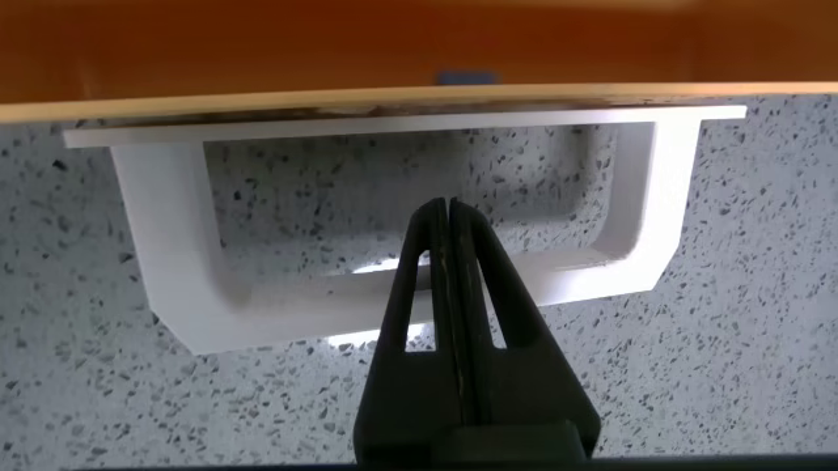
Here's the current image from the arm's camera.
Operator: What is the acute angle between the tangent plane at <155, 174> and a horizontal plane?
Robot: 9 degrees
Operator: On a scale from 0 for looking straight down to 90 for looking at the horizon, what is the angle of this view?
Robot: 22 degrees
